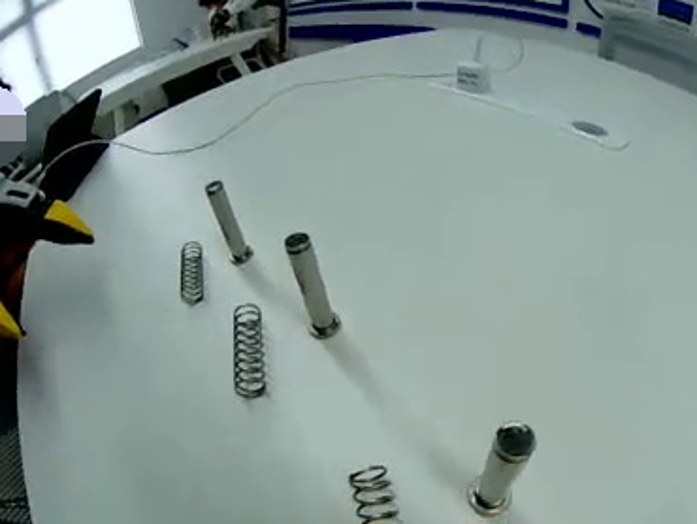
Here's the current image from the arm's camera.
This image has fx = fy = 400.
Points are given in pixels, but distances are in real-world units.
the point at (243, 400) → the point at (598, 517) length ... 0.169 meters
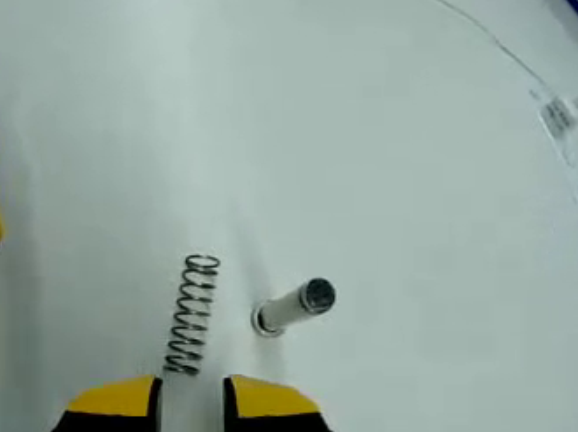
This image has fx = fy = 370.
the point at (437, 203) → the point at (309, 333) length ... 0.121 meters
